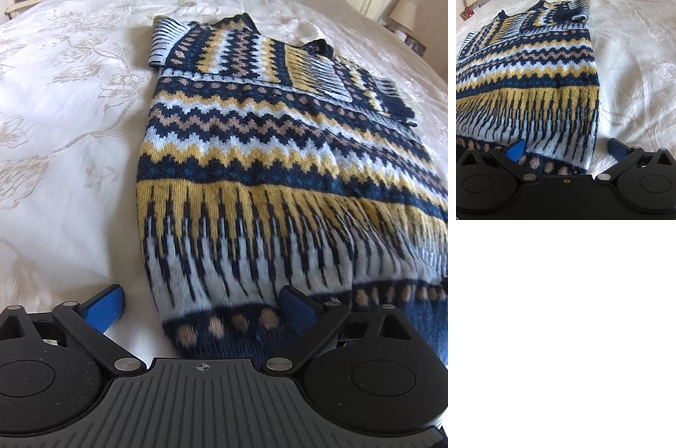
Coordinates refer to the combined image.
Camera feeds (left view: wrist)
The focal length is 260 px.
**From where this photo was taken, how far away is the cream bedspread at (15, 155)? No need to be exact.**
15 cm

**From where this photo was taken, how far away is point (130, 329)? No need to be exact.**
12 cm

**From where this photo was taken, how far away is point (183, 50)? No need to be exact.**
25 cm

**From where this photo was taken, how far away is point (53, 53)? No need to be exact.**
23 cm

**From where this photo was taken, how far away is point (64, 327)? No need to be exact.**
7 cm

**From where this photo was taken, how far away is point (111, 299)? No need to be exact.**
11 cm

